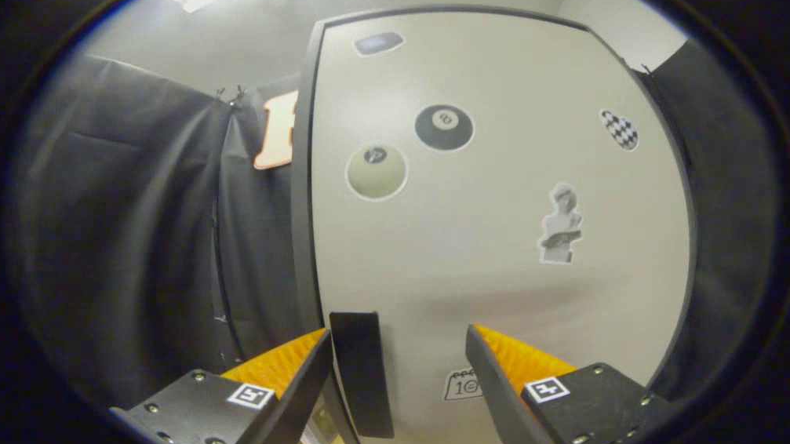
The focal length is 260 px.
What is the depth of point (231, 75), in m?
0.574
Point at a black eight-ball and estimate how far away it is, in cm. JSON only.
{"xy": [444, 127], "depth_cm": 15.1}
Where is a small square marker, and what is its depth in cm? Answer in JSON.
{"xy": [547, 389], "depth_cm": 6.5}
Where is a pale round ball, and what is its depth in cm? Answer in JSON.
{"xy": [376, 171], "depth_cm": 15.2}
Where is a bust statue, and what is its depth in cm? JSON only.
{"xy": [561, 225], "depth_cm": 15.0}
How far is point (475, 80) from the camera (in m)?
0.151
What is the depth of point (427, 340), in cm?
14.9
